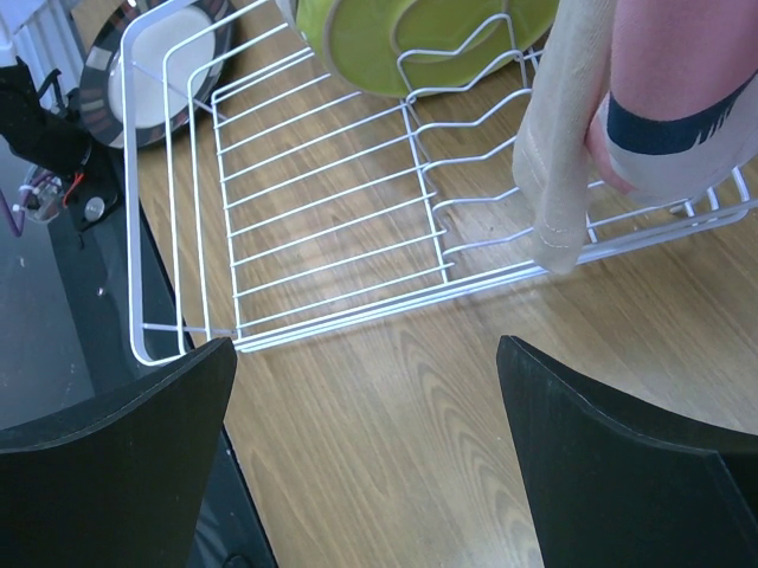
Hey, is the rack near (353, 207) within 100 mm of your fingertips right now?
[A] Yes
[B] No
B
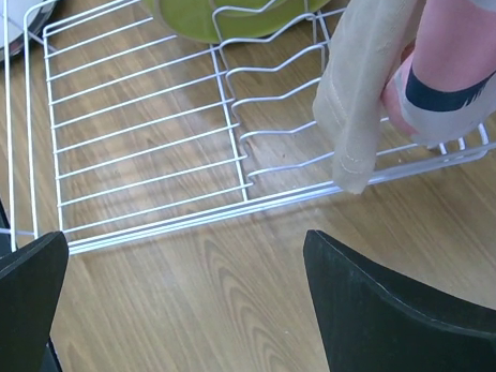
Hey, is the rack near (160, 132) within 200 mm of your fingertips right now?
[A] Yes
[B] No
B
